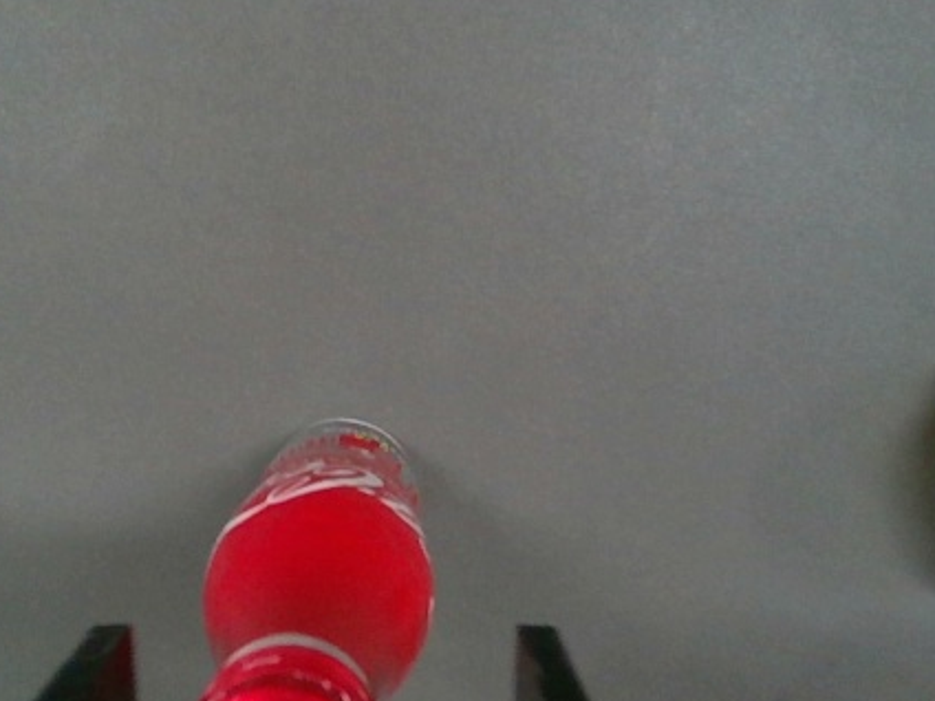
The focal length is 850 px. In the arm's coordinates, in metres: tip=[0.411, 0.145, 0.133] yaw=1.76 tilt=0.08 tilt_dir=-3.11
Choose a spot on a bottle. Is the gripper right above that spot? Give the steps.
Bottle: pixel (316, 587)
Where the gripper would land: (313, 656)
Error right in the picture ≈ 0.000 m
Error up in the picture ≈ 0.010 m
Picture right, in the arm's axes = (cos(yaw), sin(yaw)) = (cos(1.76), sin(1.76)) = (-0.188, 0.982)
Picture up, in the arm's axes = (-sin(yaw), cos(yaw)) = (-0.982, -0.188)
Move = error right × picture right + error up × picture up = 0.000 × (-0.188, 0.982) + 0.010 × (-0.982, -0.188) = (-0.010, -0.002) m
Goal = tip + move = (0.411, 0.145) + (-0.010, -0.002) = (0.401, 0.143) m
Length of the move = √((-0.010)² + (-0.002)²) = 0.010 m
Lined up (within 0.02 m)? 0.010 < 0.02, so yes
